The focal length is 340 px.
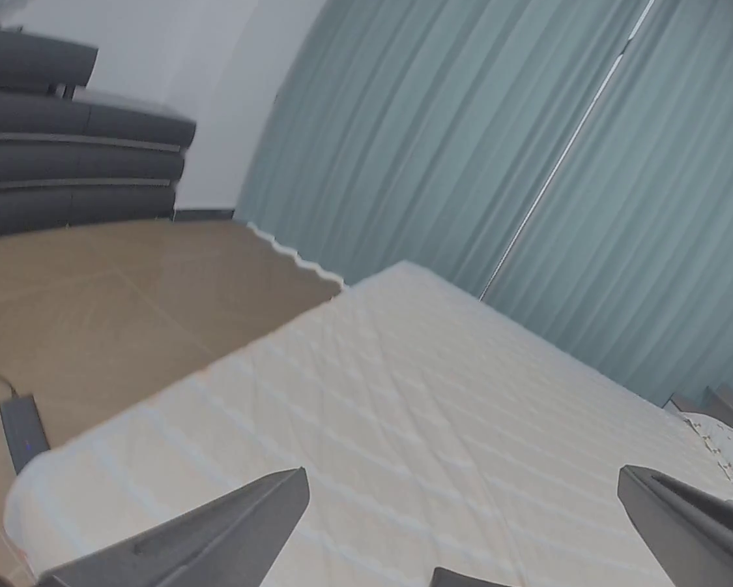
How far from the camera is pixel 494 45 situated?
1.418 metres

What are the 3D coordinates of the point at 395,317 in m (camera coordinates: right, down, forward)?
(0.076, 0.063, 0.903)

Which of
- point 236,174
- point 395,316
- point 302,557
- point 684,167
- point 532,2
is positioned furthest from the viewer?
point 236,174

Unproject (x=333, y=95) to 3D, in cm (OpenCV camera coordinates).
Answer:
(-23.0, -111.1, 181.1)

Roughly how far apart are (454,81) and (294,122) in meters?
0.953

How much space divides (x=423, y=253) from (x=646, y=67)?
61.16 inches

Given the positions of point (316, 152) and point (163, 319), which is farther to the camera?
point (316, 152)

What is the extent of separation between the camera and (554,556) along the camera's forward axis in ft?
1.169

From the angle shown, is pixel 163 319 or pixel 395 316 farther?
pixel 163 319

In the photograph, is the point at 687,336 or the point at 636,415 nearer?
the point at 636,415

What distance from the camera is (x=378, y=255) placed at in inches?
75.51

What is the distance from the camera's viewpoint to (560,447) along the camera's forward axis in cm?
62.0

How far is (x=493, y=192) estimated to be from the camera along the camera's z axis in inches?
62.58

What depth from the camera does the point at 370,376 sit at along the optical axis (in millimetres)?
621

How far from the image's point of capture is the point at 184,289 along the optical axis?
1.363 meters

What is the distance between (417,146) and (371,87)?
0.440m

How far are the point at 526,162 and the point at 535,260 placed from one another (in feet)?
1.662

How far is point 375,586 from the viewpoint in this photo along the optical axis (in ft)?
0.916

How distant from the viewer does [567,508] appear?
453 mm

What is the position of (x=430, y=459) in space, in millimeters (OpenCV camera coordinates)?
(88, 254, 477)

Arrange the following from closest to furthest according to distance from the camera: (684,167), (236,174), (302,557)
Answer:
(302,557) → (684,167) → (236,174)

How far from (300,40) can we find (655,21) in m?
1.974

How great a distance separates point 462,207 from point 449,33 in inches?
37.20
